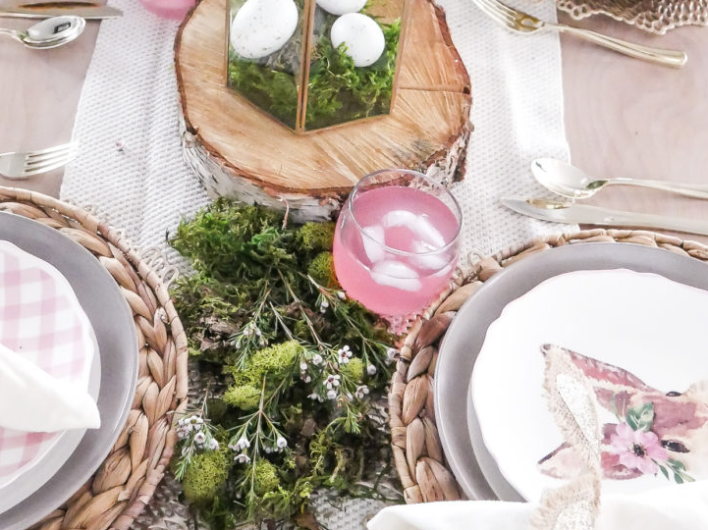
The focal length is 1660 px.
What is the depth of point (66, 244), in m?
1.288
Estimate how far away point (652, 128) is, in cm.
147.2
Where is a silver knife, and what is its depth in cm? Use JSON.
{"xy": [630, 218], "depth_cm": 138.0}
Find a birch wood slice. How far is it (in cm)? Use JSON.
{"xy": [319, 154], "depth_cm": 138.6}
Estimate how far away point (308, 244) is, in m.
1.330
